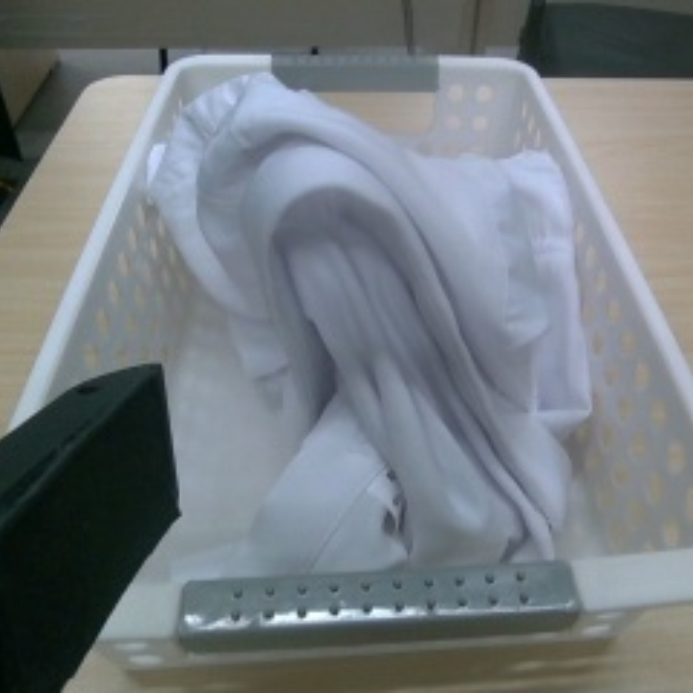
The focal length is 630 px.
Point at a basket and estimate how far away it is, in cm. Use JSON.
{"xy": [659, 431], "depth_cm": 17.5}
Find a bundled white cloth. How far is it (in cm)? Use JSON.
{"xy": [382, 258], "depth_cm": 16.1}
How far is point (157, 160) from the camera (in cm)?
23.9
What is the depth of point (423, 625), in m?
0.12
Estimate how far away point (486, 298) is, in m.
0.16
